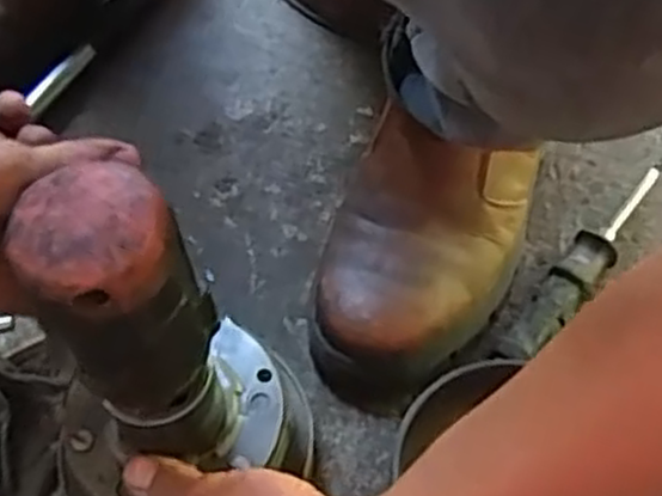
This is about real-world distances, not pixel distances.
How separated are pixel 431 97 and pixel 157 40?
303 millimetres

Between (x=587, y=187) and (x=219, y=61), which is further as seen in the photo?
(x=219, y=61)

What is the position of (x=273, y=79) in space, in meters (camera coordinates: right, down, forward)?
(-0.043, -0.124, 0.666)

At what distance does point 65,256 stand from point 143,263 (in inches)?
1.02

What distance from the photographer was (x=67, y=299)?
0.999 ft

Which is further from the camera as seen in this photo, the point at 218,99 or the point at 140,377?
the point at 218,99

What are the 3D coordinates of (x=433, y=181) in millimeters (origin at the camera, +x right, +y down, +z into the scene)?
(60, -39, 526)

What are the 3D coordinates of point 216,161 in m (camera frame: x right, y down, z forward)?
(-0.079, -0.060, 0.628)

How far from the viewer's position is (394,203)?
1.741 feet

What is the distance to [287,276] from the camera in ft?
1.914

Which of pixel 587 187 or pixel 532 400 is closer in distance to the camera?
pixel 532 400

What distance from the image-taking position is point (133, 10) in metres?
0.690

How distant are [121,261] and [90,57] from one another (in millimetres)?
400

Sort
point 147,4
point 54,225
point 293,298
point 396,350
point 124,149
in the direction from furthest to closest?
point 147,4 → point 293,298 → point 396,350 → point 124,149 → point 54,225

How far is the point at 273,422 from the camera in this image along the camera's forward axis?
45.5 cm

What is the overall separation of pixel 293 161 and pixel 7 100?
0.257 meters

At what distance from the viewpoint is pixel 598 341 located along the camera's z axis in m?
0.332

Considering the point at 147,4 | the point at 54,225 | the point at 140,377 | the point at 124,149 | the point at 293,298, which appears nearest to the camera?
the point at 54,225

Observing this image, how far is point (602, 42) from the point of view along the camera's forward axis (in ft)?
0.586

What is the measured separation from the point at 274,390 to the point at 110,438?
8.4 cm

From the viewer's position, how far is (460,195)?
20.79 inches

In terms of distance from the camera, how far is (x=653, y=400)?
30.3 cm

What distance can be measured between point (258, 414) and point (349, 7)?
330 mm
